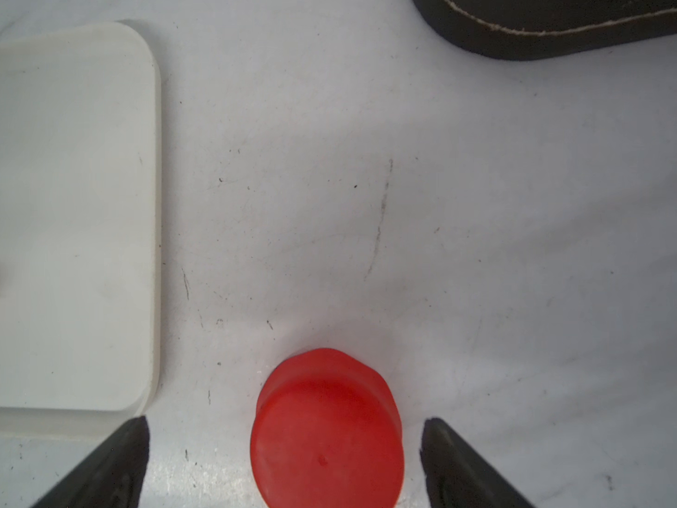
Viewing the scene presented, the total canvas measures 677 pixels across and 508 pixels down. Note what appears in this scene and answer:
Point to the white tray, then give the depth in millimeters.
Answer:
[45,125], 166 millimeters

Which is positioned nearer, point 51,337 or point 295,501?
point 295,501

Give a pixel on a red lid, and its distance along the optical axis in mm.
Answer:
(325,442), 127 mm

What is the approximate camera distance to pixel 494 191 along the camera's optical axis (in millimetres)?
168

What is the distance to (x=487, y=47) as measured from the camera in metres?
0.164

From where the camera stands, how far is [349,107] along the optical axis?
17.1 cm

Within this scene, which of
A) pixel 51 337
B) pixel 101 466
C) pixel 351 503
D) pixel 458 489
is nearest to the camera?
pixel 101 466

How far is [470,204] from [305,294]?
9.2 cm

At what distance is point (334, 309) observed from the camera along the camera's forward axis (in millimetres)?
163

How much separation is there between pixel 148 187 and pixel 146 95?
52mm

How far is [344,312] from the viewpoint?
0.163 metres

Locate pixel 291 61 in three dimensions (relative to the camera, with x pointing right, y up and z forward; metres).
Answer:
(-0.028, 0.100, 0.173)

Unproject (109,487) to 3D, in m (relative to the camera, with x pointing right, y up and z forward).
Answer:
(-0.053, -0.051, 0.064)

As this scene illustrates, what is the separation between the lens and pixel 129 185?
0.538ft

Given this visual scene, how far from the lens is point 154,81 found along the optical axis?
16.3 cm

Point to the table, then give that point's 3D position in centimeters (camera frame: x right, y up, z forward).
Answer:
(477,222), at (6.6, 1.4, 16.7)

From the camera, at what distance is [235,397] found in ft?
0.521

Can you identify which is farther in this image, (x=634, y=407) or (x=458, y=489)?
(x=634, y=407)

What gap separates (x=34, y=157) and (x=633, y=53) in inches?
12.78

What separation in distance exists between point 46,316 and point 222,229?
0.118m
